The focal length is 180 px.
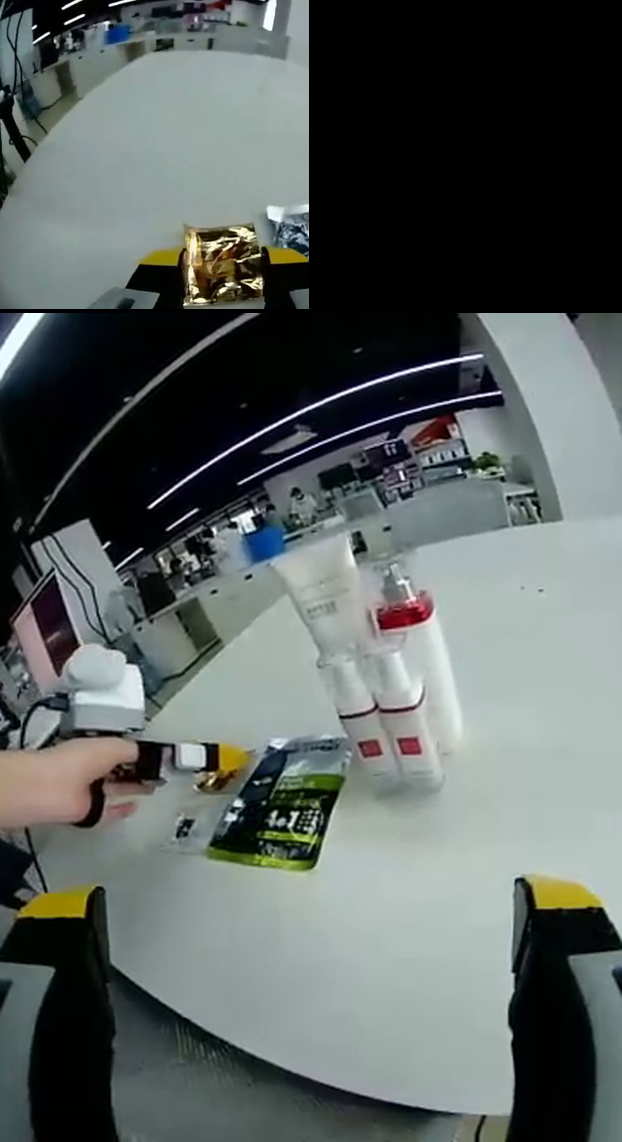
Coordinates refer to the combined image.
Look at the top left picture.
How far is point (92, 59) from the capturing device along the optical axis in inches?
85.07

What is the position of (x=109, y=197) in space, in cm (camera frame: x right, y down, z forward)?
(-4.8, 4.2, 17.9)

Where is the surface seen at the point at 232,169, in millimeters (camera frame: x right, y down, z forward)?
(80, 15, 174)

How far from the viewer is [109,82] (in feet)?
1.67

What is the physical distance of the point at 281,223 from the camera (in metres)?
0.11

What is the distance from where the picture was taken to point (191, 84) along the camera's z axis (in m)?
0.38

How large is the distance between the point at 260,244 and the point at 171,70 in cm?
49.5

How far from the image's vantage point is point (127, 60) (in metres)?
2.40

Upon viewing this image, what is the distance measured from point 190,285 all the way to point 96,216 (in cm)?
10.7

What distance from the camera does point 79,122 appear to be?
33.4 centimetres

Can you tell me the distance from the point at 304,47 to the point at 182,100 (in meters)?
2.59

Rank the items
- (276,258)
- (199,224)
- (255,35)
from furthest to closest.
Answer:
1. (255,35)
2. (199,224)
3. (276,258)

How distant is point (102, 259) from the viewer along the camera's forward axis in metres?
0.13

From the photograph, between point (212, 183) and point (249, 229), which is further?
point (212, 183)

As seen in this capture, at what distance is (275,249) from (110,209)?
0.475 feet

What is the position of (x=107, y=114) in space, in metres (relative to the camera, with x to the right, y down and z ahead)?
(-0.093, -0.075, 0.328)

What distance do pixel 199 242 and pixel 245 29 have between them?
1.10 metres

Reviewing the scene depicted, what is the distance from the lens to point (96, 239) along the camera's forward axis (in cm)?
14.6

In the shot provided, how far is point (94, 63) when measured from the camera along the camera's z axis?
7.177 ft

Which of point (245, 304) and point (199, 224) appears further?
point (199, 224)

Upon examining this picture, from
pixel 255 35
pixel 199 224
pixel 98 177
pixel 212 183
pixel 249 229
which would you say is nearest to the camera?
pixel 249 229

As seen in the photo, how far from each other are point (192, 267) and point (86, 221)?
0.11 m

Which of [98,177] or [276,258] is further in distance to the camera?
[98,177]
